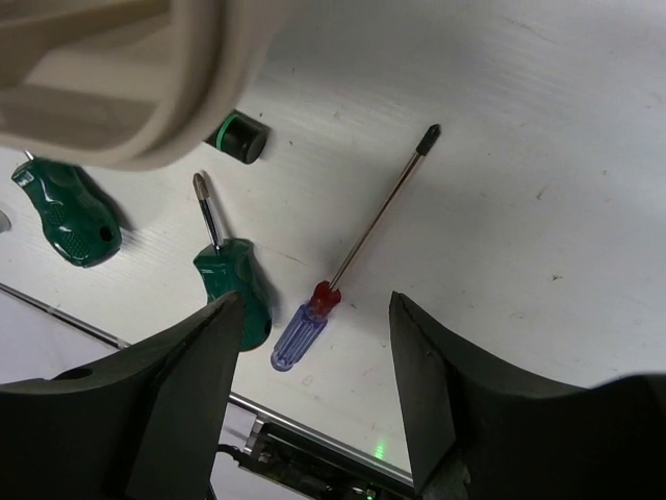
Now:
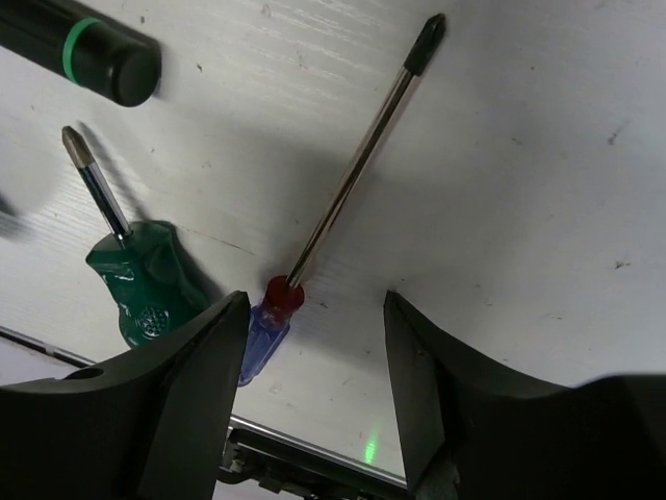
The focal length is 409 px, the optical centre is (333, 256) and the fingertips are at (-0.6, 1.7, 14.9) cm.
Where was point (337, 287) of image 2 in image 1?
[365, 292]
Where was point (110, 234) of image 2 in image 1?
[211, 245]
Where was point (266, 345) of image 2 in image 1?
[308, 335]
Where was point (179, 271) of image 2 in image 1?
[252, 275]
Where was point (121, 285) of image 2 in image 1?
[215, 282]
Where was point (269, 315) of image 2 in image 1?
[314, 309]
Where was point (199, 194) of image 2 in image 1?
[275, 221]
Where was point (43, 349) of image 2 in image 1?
[115, 343]
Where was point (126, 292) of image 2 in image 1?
[217, 287]
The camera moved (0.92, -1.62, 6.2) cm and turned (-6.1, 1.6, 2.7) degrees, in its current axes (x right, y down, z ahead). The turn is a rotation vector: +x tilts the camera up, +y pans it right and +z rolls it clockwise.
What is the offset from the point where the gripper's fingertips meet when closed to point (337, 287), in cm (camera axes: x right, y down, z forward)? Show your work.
Same point in image 1: (365, 292)
Lens distortion: small
Without the rotation = (365, 292) rotated by (6.1, -1.6, -2.7) degrees = (354, 247)
Shift in y = 247 - 287 = -40 px
Pixels from centre = 247 - 256 = -9 px
Depth = (focal length · move down - pixels from centre · move ahead) / shift = (409 · (-1.62) - (-9) · 6.2) / (-40) = (-662.58 - (-55.8)) / (-40) = -606.78 / (-40) = 15.2 cm
Right of the camera = (x - centre x) · depth / focal length = (337 - 333) · 15.2 / 409 = 0.1 cm
Down from the camera = (y - centre y) · depth / focal length = (287 - 256) · 15.2 / 409 = 1.2 cm
Offset = (right, down, depth) - fingertips = (0.1, 1.2, 15.2) - (-0.6, 1.7, 14.9) = (0.7, -0.5, 0.3) cm
Between the fingers? maybe
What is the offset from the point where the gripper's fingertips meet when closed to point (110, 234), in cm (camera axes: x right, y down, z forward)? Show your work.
Same point in image 1: (211, 245)
Lens distortion: small
Without the rotation = (211, 245) rotated by (6.1, -1.6, -2.7) degrees = (196, 207)
Shift in x = 196 - 110 = 86 px
Pixels from centre = 196 - 333 = -137 px
Depth = (focal length · move right - pixels from centre · move ahead) / shift = (409 · 0.92 - (-137) · 6.2) / 86 = (376.28 - (-849.4)) / 86 = 1225.68 / 86 = 14.3 cm
Right of the camera = (x - centre x) · depth / focal length = (110 - 333) · 14.3 / 409 = -7.8 cm
Down from the camera = (y - centre y) · depth / focal length = (234 - 256) · 14.3 / 409 = -0.8 cm
Offset = (right, down, depth) - fingertips = (-7.8, -0.8, 14.3) - (-0.6, 1.7, 14.9) = (-7.2, -2.5, -0.6) cm
Between the fingers? no
